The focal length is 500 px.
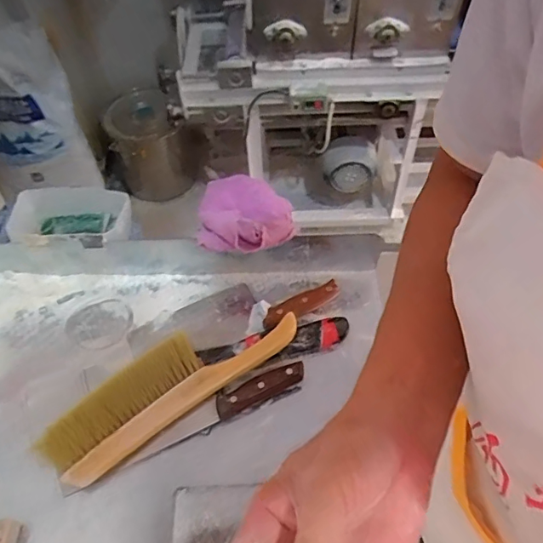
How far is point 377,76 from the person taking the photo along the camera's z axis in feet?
4.640

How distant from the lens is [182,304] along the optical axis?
76.7 centimetres

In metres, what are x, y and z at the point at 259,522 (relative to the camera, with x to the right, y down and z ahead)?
(-0.007, 0.141, 0.282)

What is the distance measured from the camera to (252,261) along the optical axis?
0.813 meters

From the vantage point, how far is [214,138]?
2.360 metres

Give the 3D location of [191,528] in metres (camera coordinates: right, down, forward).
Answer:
(-0.089, 0.283, 0.557)

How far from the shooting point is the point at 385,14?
4.243 feet

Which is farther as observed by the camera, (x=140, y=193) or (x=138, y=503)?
(x=140, y=193)

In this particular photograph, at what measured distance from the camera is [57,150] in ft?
6.171

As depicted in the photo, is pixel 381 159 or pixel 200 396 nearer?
pixel 200 396

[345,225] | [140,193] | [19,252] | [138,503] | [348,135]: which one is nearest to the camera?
[138,503]

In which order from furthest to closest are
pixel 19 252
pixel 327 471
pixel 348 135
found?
pixel 348 135 > pixel 19 252 > pixel 327 471

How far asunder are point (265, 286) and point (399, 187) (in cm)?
117.1

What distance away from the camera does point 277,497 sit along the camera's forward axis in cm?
29.0

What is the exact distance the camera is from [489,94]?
30.3cm

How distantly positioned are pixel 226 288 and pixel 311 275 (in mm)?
136

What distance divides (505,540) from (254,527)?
0.682 feet

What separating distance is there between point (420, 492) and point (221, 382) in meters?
0.391

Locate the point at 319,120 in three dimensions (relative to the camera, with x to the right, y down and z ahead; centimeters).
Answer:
(15.6, -49.0, 163.4)

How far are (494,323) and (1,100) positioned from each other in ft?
5.867

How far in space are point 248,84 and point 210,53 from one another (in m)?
0.483

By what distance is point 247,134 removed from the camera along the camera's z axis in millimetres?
1600

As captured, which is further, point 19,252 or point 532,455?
point 19,252
